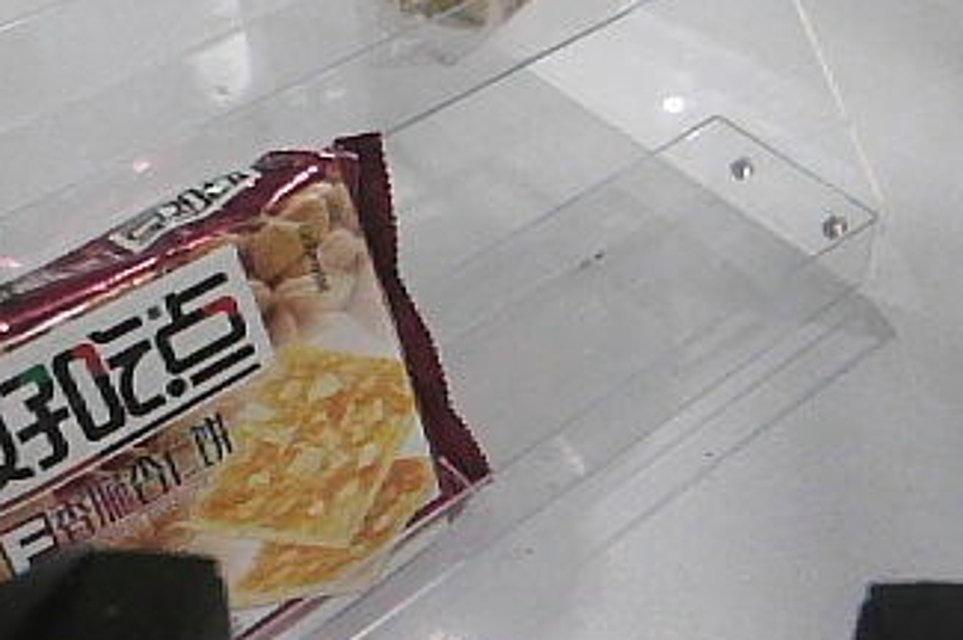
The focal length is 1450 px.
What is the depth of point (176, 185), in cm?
36.7
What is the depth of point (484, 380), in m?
0.485
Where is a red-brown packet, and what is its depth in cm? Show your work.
Location: (214, 383)
Edge pixels: (80, 246), (265, 617)
Size in the image = sqrt((265 - 80)**2 + (617 - 246)**2) = 415 px
Actual size ~ 11.1 cm
Distance = focal length * actual size / size in the image = 1450 * 11.1 / 415 = 38.8 cm
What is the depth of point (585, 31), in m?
0.458
